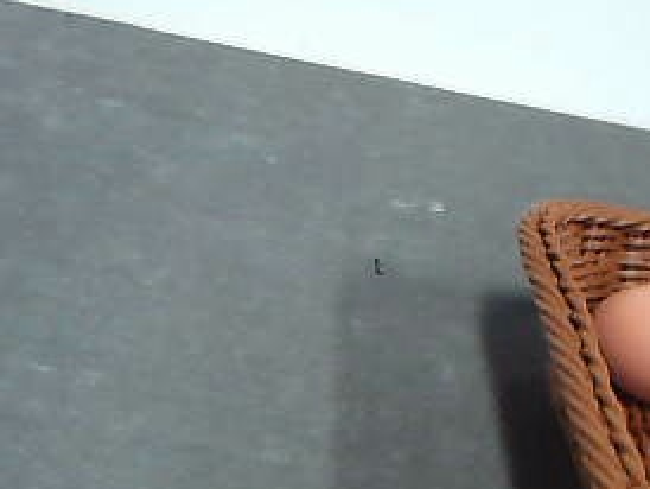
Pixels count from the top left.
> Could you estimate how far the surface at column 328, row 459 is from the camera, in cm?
~35.4 cm
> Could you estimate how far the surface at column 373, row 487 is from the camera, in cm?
~34.4 cm
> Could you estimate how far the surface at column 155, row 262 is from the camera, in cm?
~45.1 cm
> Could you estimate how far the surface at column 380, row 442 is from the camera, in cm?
~36.7 cm
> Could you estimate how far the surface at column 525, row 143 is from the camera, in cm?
~67.7 cm
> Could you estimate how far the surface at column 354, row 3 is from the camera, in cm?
~72.6 cm
